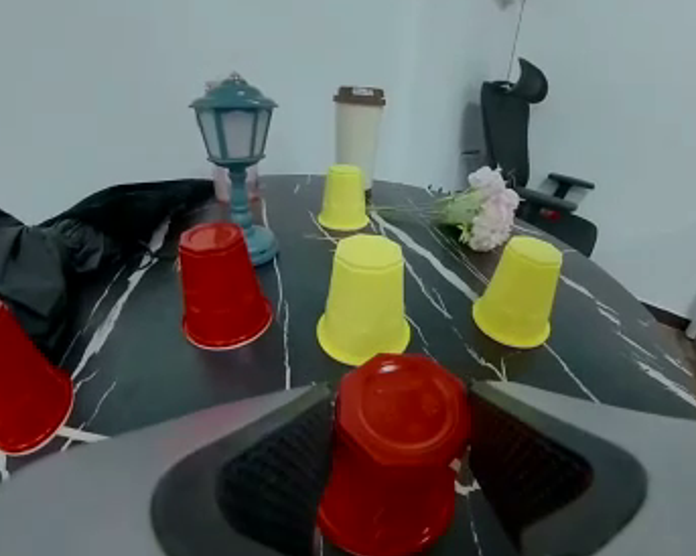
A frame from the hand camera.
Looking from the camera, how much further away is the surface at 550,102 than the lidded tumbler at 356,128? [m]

approximately 0.691 m

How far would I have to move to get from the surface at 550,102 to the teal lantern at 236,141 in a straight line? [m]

approximately 1.601 m

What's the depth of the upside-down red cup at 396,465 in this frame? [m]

approximately 0.100 m

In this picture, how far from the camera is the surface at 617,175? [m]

approximately 1.095 m

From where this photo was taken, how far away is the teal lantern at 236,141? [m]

approximately 0.263 m

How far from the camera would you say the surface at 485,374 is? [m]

approximately 0.213 m

